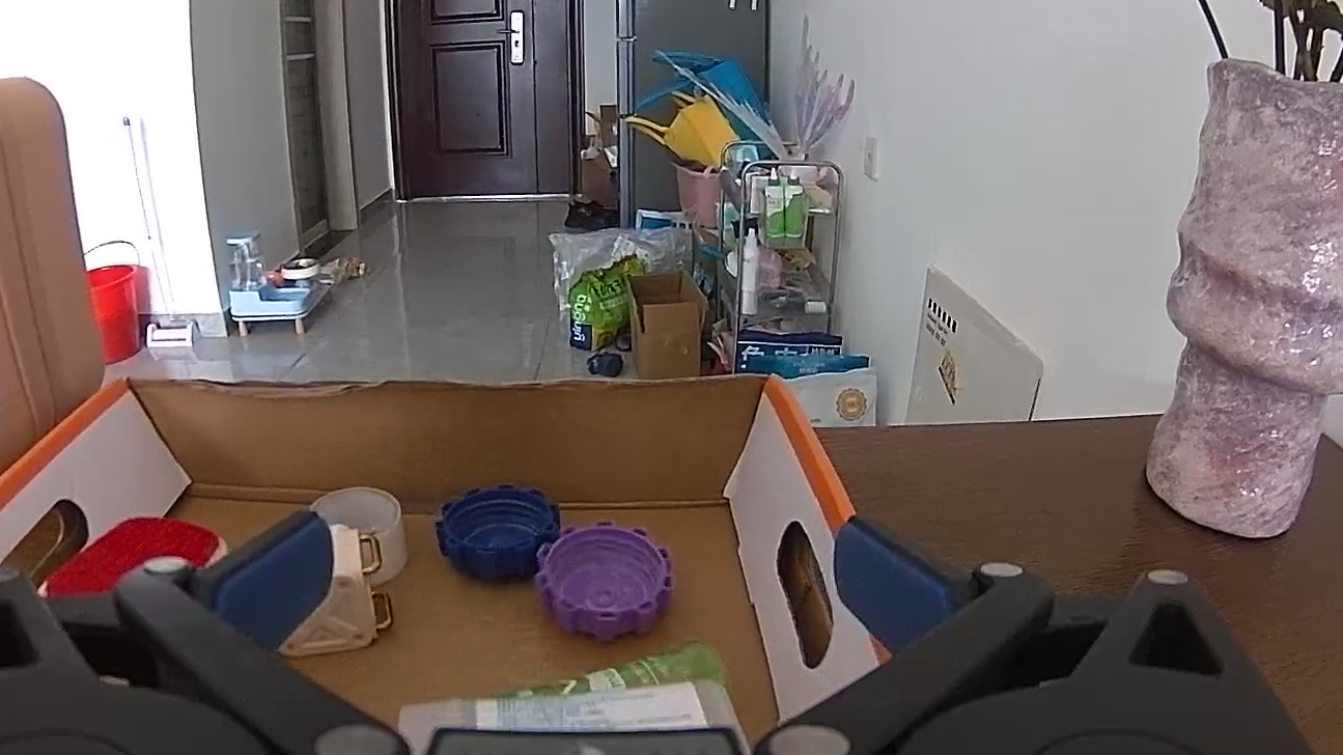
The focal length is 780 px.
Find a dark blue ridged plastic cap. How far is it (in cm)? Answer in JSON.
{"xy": [497, 531], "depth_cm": 32.4}
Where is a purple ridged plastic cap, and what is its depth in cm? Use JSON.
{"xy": [603, 579], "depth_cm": 29.1}
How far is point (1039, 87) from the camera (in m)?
0.876
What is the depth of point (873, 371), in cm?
152.2
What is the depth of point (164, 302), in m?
2.603
